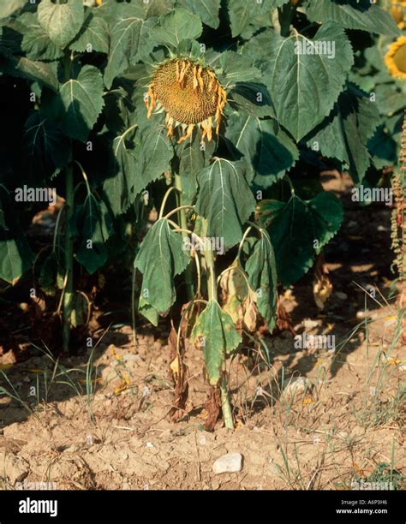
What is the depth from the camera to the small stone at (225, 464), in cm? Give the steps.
Opposite edges: (212, 465), (243, 462)
Actual size across the line of sight: about 12.8 cm
Size in the image = sqrt((243 - 212)^2 + (465 - 462)^2) = 31 px
Focal length: about 990 px
Distance = focal length * actual size / size in the image = 990 * 12.8 / 31 = 408.8 cm
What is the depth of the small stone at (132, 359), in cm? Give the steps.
Opposite edges: (122, 358), (142, 359)
Actual size across the line of sight: about 10.3 cm
Size in the image = sqrt((142 - 122)^2 + (359 - 358)^2) = 20 px
Distance = focal length * actual size / size in the image = 990 * 10.3 / 20 = 509.9 cm
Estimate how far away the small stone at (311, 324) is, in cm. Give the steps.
Opposite edges: (302, 324), (321, 324)
Actual size across the line of sight: about 10.4 cm
Size in the image = 321 - 302 = 19 px
Distance = focal length * actual size / size in the image = 990 * 10.4 / 19 = 541.9 cm
